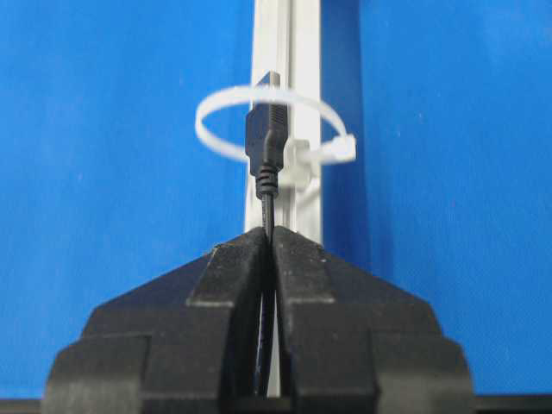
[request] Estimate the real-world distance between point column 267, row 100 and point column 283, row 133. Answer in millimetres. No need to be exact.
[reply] 11 millimeters
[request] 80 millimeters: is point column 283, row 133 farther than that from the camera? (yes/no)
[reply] yes
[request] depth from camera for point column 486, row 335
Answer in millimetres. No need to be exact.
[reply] 218 millimeters
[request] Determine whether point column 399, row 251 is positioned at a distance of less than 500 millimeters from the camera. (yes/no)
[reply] yes
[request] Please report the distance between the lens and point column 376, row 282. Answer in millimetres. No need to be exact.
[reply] 105 millimeters
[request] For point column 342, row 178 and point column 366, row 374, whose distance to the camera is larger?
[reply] point column 342, row 178
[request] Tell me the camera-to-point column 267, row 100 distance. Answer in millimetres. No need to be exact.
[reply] 155 millimeters
